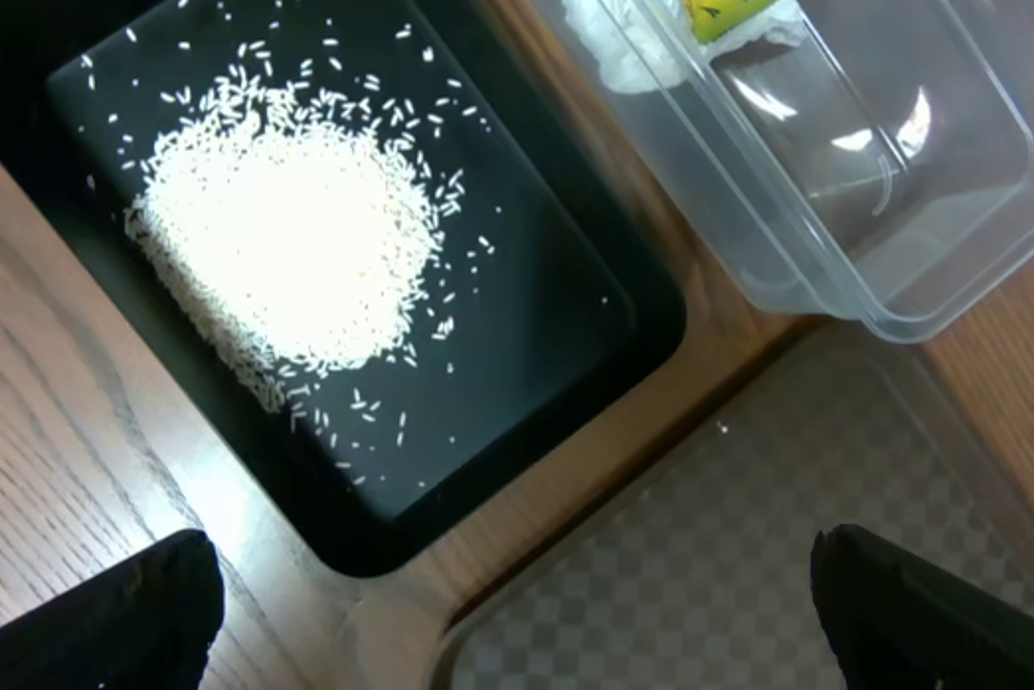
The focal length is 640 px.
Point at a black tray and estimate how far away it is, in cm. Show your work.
Pixel: (572, 317)
Opposite edges: (137, 329), (496, 41)
Span in the image = sqrt((496 - 137)**2 + (329 - 41)**2) = 460 px
Actual span ~ 20.4 cm
Depth = focal length * actual span / span in the image = 640 * 20.4 / 460 = 28.4 cm
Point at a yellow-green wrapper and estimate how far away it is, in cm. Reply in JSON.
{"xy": [712, 8], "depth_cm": 27.4}
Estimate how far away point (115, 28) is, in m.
0.28
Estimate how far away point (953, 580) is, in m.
0.07
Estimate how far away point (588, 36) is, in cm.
28.8
